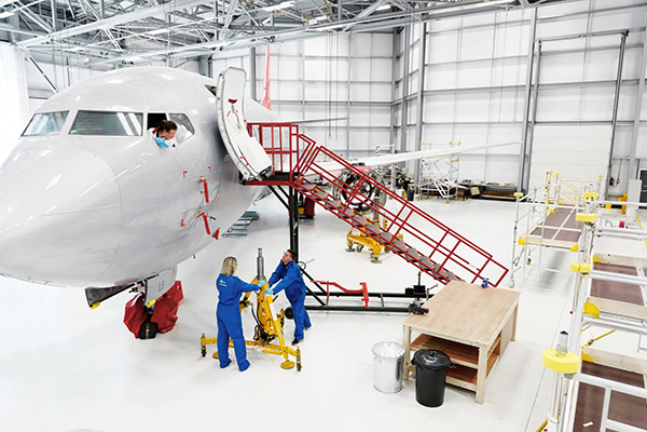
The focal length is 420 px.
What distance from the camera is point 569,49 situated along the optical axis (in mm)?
25047

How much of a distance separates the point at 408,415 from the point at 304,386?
68.9 inches

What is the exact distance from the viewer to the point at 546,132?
25203 mm

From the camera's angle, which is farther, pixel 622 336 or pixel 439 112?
pixel 439 112

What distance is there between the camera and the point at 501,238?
56.7 ft

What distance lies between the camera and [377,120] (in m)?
37.3

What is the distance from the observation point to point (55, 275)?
5363mm

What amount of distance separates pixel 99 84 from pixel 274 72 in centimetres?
3186

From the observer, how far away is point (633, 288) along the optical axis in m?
6.58

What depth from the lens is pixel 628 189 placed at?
75.9 ft

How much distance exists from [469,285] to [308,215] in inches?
543

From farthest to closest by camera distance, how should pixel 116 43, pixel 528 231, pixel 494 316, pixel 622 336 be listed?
pixel 116 43
pixel 528 231
pixel 622 336
pixel 494 316

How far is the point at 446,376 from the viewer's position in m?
6.94

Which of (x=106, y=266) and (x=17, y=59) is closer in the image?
(x=106, y=266)

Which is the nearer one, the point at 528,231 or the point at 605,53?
the point at 528,231

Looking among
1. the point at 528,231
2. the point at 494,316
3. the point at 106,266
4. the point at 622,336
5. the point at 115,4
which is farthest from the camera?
the point at 115,4

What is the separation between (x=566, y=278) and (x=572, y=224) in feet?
8.76

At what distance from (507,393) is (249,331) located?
5139mm

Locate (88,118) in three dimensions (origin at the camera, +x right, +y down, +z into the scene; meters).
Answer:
(-3.61, -1.50, 6.41)

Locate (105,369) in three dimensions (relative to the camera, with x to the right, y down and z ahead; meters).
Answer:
(-3.92, 2.76, 7.46)

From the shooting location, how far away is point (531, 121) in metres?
26.8

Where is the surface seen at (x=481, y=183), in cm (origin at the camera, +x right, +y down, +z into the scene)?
(1131, -236, 2981)

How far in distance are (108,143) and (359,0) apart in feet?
70.5
